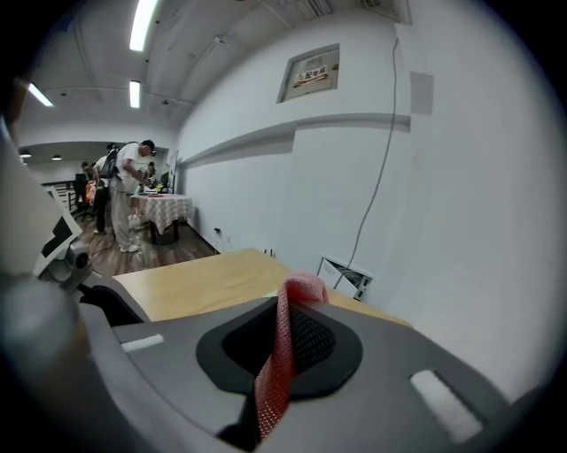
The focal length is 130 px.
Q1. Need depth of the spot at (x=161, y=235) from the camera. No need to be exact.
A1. 1.9 metres

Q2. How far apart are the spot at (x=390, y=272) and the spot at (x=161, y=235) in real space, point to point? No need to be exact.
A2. 3.0 metres

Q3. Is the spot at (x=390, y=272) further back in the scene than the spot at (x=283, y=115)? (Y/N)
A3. N

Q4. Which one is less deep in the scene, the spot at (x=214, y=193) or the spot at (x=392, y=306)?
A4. The spot at (x=392, y=306)

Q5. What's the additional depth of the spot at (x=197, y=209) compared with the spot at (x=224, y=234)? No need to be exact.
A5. 0.6 metres

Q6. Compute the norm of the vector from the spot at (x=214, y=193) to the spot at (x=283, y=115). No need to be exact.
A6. 1.3 metres

